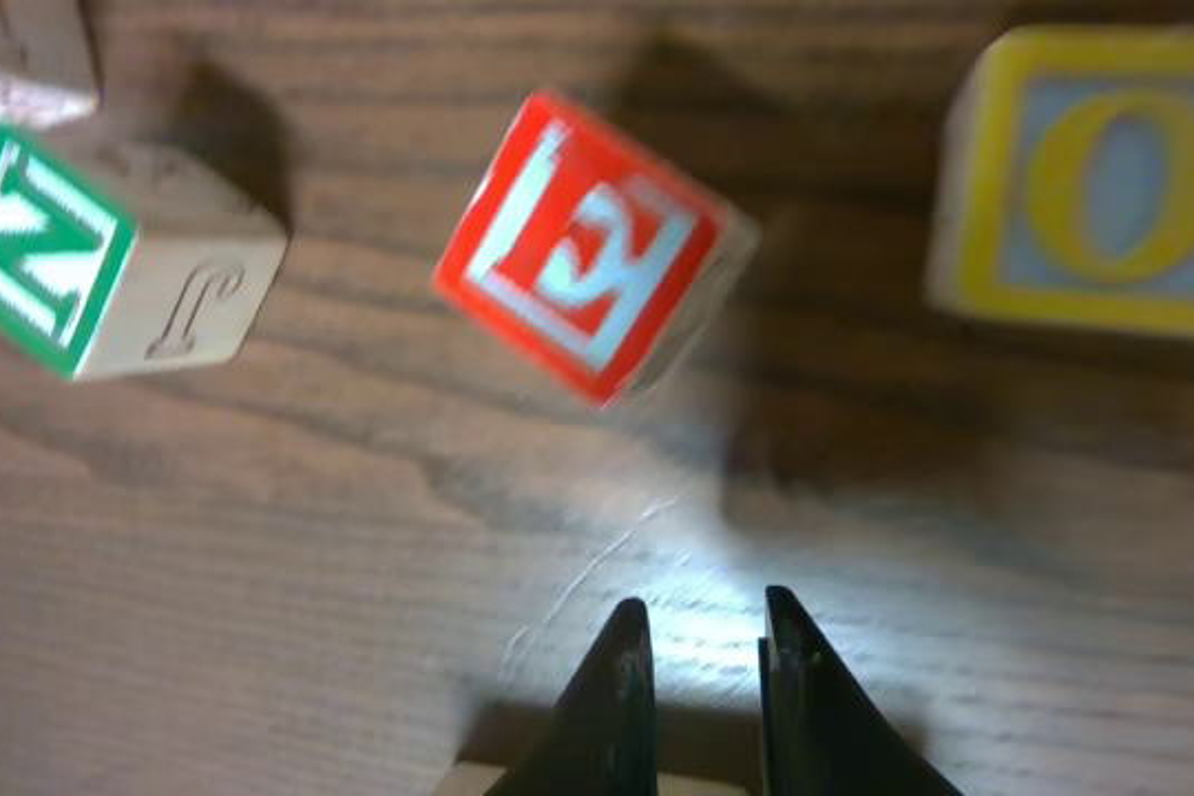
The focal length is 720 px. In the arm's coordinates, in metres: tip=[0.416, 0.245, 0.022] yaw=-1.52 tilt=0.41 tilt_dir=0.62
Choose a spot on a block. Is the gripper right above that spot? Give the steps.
Block: pixel (600, 250)
Going straight down, the gripper lands at: (722, 584)
Gap right in the image ≈ -0.010 m
Gap up in the image ≈ 0.054 m
Image right, in the arm's axes = (cos(yaw), sin(yaw)) = (cos(-1.52), sin(-1.52)) = (0.051, -0.999)
Image up, in the arm's axes = (-sin(yaw), cos(yaw)) = (0.999, 0.051)
Move = gap right × image right + gap up × image up = -0.010 × (0.051, -0.999) + 0.054 × (0.999, 0.051) = (0.053, 0.013) m
Target = tip + move = (0.416, 0.245) + (0.053, 0.013) = (0.469, 0.258) m
Length of the move = √(0.053² + 0.013²) = 0.055 m
Lined up (within 0.02 m)? 0.055 ≥ 0.02, so no
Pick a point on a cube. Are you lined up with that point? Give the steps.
Cube: pixel (133, 250)
Going straight down, the gripper lands at: (722, 584)
Gap right in the image ≈ -0.083 m
Gap up in the image ≈ 0.055 m
Image right, in the arm's axes = (cos(yaw), sin(yaw)) = (cos(-1.52), sin(-1.52)) = (0.051, -0.999)
Image up, in the arm's axes = (-sin(yaw), cos(yaw)) = (0.999, 0.051)
Move = gap right × image right + gap up × image up = -0.083 × (0.051, -0.999) + 0.055 × (0.999, 0.051) = (0.051, 0.086) m
Target = tip + move = (0.416, 0.245) + (0.051, 0.086) = (0.467, 0.331) m
Length of the move = √(0.051² + 0.086²) = 0.100 m
Lined up (within 0.02 m)? 0.100 ≥ 0.02, so no
